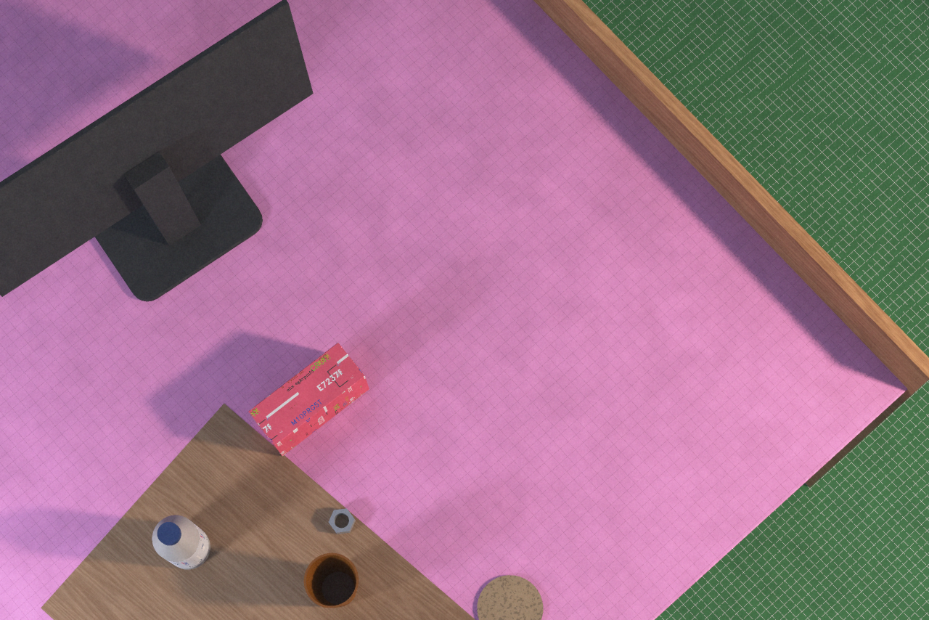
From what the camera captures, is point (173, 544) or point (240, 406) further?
point (240, 406)

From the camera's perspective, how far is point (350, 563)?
2.48m

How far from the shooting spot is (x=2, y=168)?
274.4cm

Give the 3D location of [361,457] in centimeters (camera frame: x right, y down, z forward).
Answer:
(-14.7, 21.0, 263.0)

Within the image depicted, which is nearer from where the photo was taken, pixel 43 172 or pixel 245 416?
pixel 43 172

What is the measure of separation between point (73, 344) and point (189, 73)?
55.4 cm

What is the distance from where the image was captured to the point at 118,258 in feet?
8.85

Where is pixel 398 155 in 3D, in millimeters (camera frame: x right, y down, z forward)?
(-97, -229, 2739)

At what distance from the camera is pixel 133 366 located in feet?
8.75

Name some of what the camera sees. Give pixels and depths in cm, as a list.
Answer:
- nut (338,513): 259.4 cm
- box (310,399): 255.8 cm

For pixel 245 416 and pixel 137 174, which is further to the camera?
pixel 245 416

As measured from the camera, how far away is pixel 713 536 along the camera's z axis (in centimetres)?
259.4

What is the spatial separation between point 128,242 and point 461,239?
487 millimetres

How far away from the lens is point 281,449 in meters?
2.59

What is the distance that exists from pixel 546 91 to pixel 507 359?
1.353 ft

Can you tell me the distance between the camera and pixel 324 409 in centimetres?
256.9

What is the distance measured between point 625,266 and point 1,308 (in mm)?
909

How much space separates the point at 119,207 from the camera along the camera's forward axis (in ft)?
8.31
